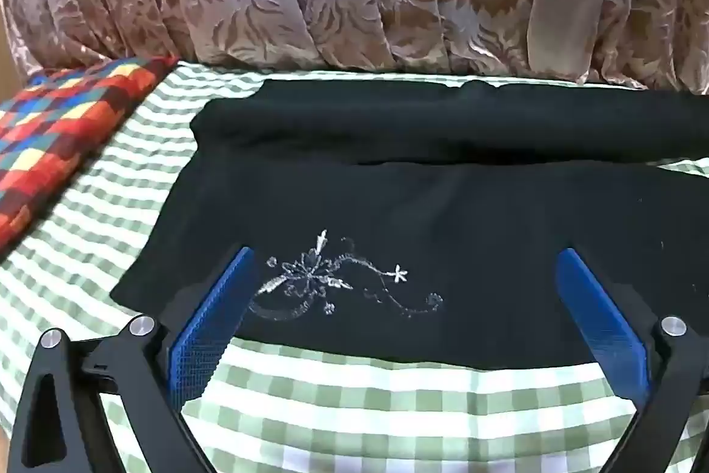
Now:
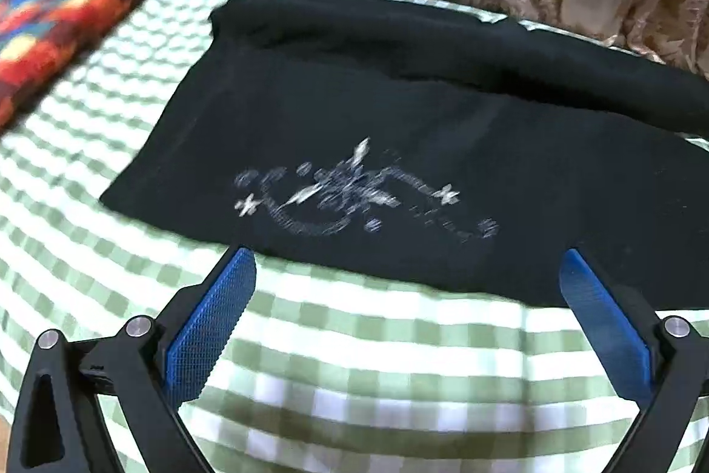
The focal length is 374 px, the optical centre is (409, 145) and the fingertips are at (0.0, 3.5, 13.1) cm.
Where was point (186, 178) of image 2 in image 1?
[180, 274]
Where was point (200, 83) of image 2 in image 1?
[189, 186]
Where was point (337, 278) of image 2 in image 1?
[301, 355]
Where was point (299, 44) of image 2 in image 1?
[271, 144]
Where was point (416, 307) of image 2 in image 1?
[369, 378]
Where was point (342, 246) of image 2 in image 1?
[304, 328]
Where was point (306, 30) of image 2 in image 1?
[276, 132]
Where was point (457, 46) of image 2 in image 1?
[414, 126]
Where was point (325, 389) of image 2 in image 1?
[292, 446]
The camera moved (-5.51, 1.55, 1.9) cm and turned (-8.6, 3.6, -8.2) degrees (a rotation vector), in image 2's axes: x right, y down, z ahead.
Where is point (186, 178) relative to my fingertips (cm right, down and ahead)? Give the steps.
In image 1: (180, 274)
Lens distortion: too large to triangulate
Depth by eye ≈ 21.6 cm
Right of the camera ≈ -14.8 cm
Down from the camera ≈ 2.2 cm
From the fingertips = (right, down, depth) − fingertips = (-14.8, 2.2, 21.6) − (0.0, 3.5, 13.1) = (-14.8, -1.3, 8.5) cm
Would the fingertips close on that exact spot? no
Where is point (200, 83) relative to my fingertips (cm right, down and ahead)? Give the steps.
In image 1: (189, 186)
Lens distortion: too large to triangulate
Depth by eye ≈ 28.6 cm
Right of the camera ≈ -18.2 cm
Down from the camera ≈ -5.4 cm
From the fingertips = (right, down, depth) − fingertips = (-18.2, -5.4, 28.6) − (0.0, 3.5, 13.1) = (-18.2, -8.9, 15.5) cm
Would the fingertips close on that exact spot? no
